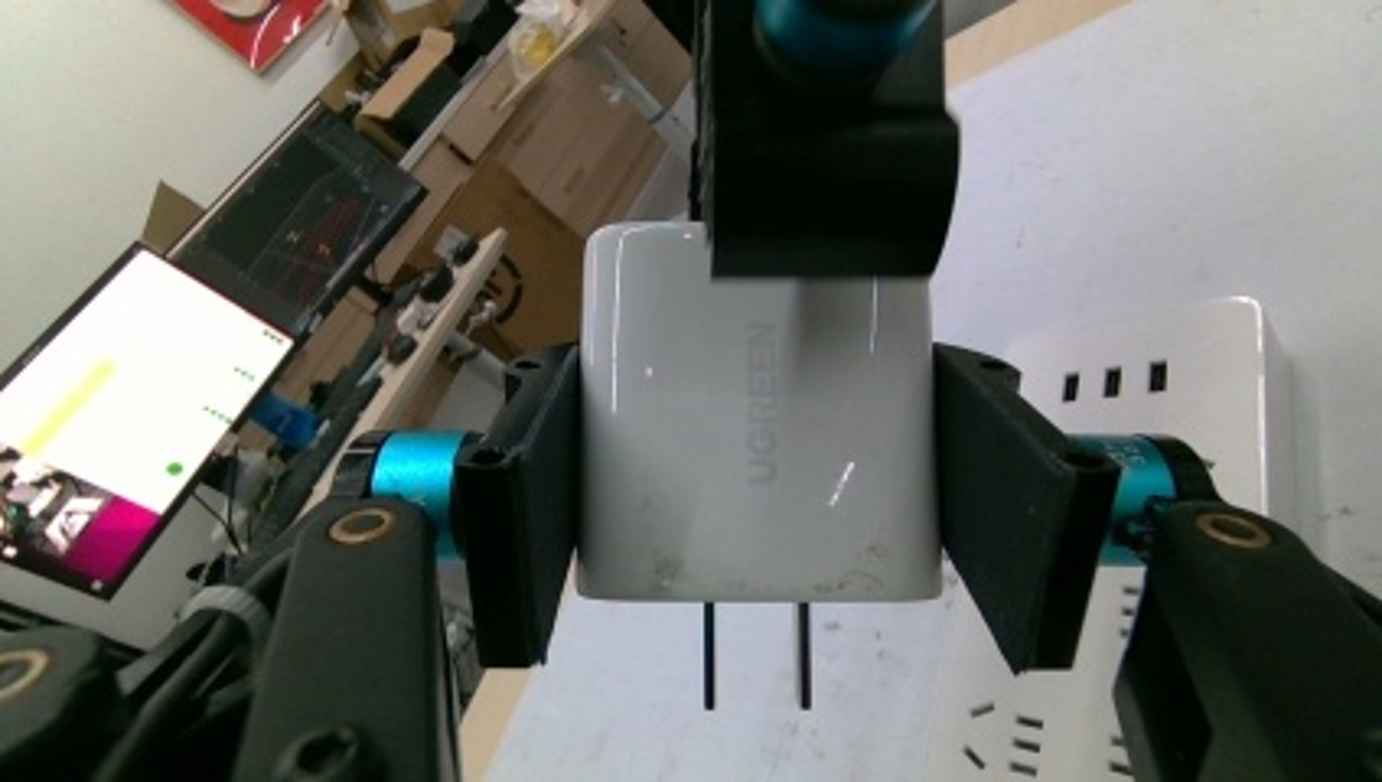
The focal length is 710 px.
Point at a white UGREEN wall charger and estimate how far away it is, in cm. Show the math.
Location: (754, 379)
Edges: (584, 410), (929, 415)
Span in the image = sqrt((929 - 584)^2 + (415 - 410)^2) = 345 px
Actual span: about 4.2 cm
Depth = focal length * actual span / span in the image = 710 * 4.2 / 345 = 8.6 cm
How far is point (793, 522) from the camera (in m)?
0.083
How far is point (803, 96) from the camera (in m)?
0.083
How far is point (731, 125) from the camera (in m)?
0.083
